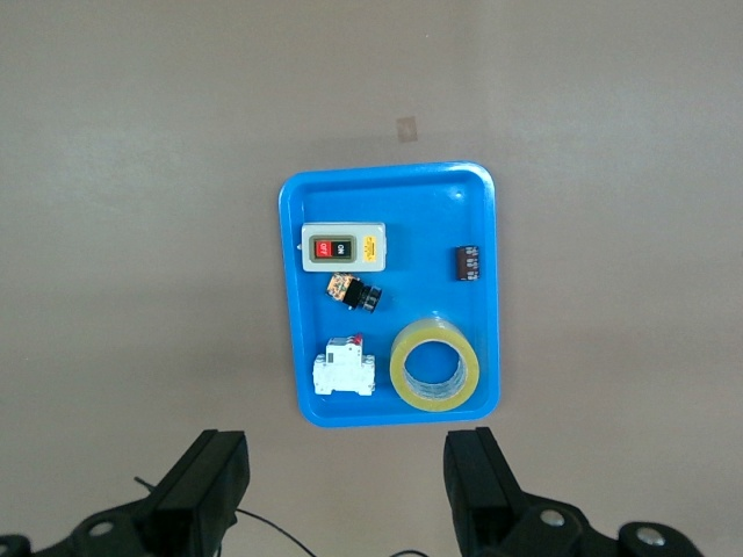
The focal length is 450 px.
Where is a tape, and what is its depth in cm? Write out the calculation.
Pixel: (434, 397)
Opposite edges: (434, 318), (434, 411)
Apparent size = 411 - 318 = 93 px
True size ≈ 11.9 cm
Distance = focal length × true size / apparent size = 450 × 11.9 / 93 = 57.6 cm
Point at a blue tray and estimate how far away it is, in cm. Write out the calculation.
Pixel: (437, 205)
Opposite edges: (384, 167), (401, 423)
Apparent size = √((401 - 384)² + (423 - 167)²) = 257 px
True size ≈ 33.4 cm
Distance = focal length × true size / apparent size = 450 × 33.4 / 257 = 58.5 cm
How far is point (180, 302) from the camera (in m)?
0.605
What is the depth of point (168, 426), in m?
0.636
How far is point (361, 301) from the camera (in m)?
0.574
